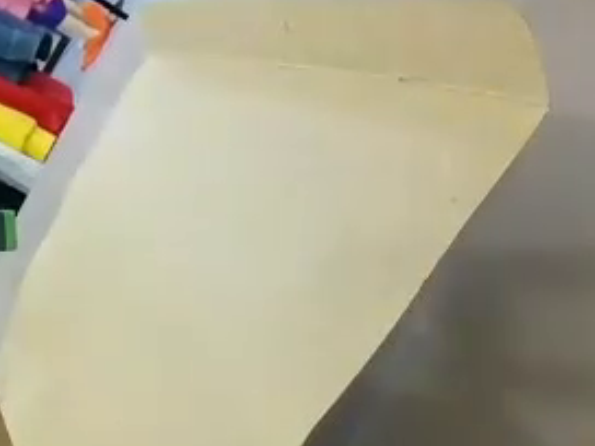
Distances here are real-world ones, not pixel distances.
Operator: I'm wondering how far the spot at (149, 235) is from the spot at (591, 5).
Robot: 18.4cm
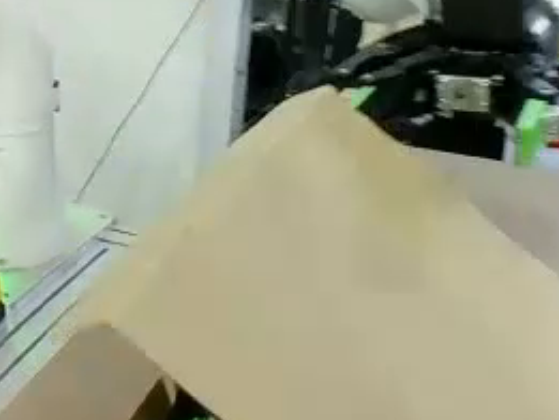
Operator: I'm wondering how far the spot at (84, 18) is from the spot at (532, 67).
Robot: 158.9cm
